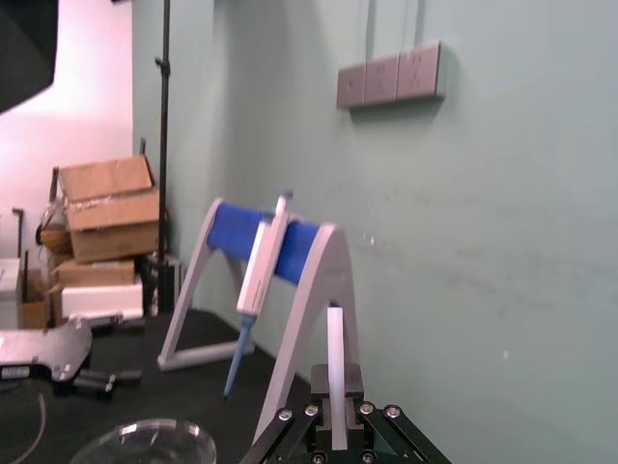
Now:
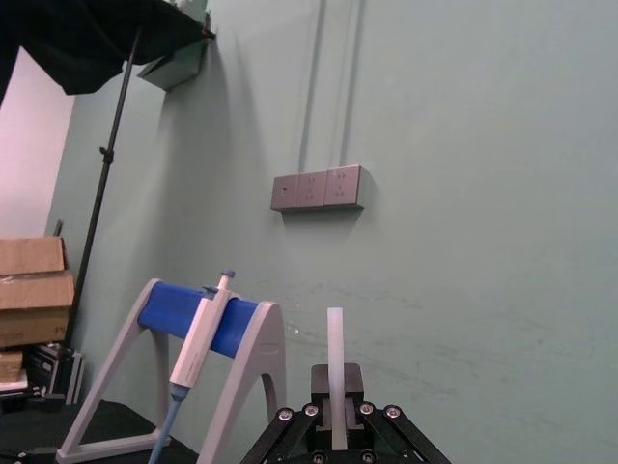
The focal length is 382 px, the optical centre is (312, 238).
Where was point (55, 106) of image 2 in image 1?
[115, 18]
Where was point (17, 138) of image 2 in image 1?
[89, 59]
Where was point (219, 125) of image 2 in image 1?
[274, 13]
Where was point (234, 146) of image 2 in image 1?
[292, 37]
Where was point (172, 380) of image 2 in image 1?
[238, 308]
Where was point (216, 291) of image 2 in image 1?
[274, 216]
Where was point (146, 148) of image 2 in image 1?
[204, 52]
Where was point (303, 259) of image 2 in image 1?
[375, 163]
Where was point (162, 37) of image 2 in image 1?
out of view
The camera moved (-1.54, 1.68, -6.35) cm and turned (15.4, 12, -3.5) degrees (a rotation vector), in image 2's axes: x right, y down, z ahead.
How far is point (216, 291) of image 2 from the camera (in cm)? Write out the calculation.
In image 1: (274, 216)
Lens distortion: small
Corrected for the turn = (274, 216) rotated by (-15.4, -12, 3.5) degrees = (186, 317)
Shift in x = 186 - 216 = -30 px
Pixels from centre = 186 - 312 = -126 px
Depth = (focal length * move right - pixels from centre * move ahead) / shift = (382 * (-1.54) - (-126) * (-6.35)) / (-30) = (-588.28 - 800.1) / (-30) = -1388.38 / (-30) = 46.3 cm
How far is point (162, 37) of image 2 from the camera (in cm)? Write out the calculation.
In image 1: out of view, so can't triangulate
Depth ≈ 121.7 cm
